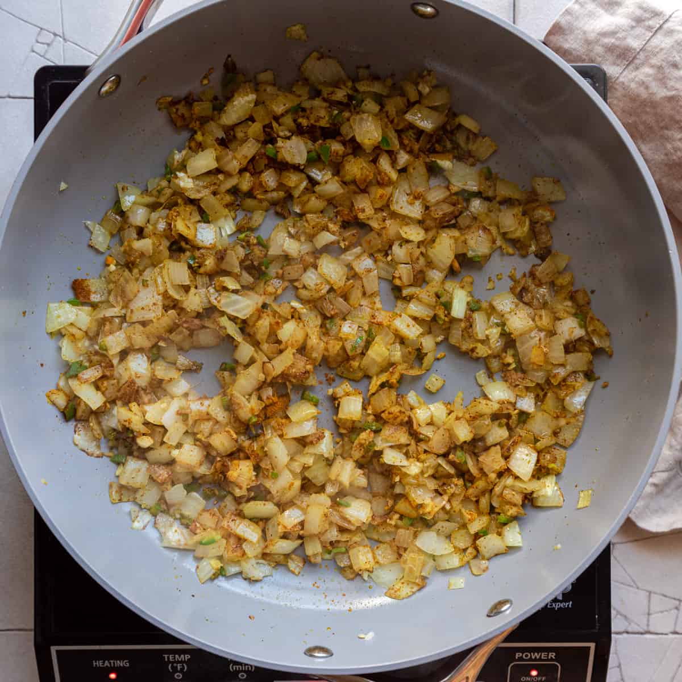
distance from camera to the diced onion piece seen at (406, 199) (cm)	44.3
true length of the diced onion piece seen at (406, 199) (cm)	1.9
